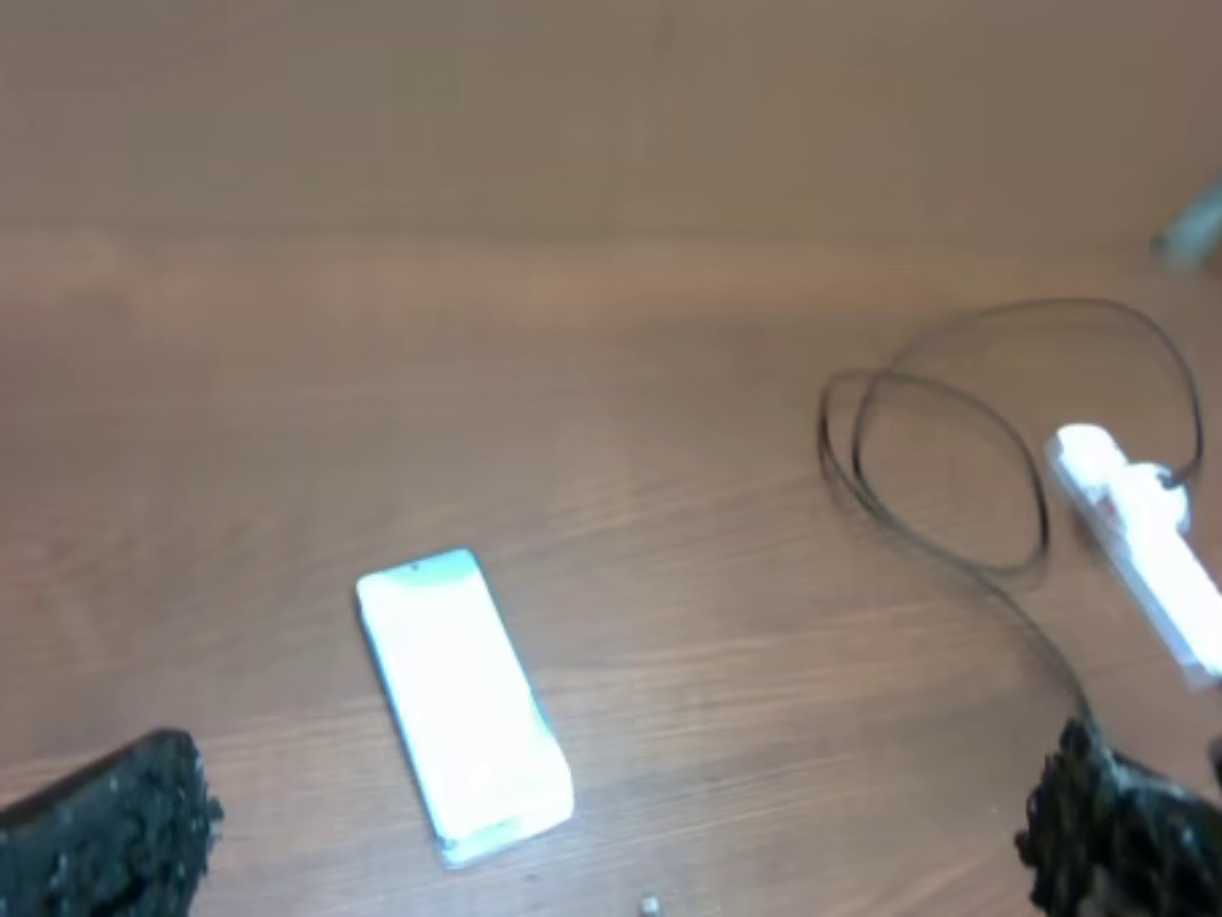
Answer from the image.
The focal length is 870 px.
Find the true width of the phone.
7.5 cm.
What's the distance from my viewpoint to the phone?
47.2 cm.
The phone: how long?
16.8 cm.
